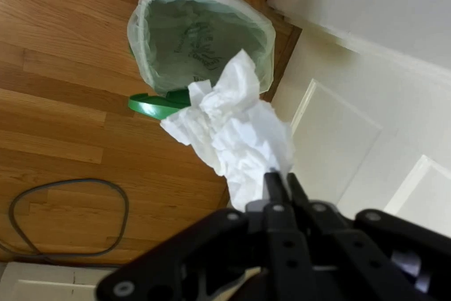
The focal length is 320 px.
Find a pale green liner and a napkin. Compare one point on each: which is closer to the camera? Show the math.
Pale green liner: at (139, 41), depth ≈ 59.6 cm
Napkin: at (238, 128), depth ≈ 17.6 cm
Depths: 17.6 < 59.6
Closer: napkin
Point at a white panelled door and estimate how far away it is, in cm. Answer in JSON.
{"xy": [340, 128], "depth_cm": 68.8}
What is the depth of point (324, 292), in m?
0.086
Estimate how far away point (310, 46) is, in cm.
82.7
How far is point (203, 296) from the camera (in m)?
0.108
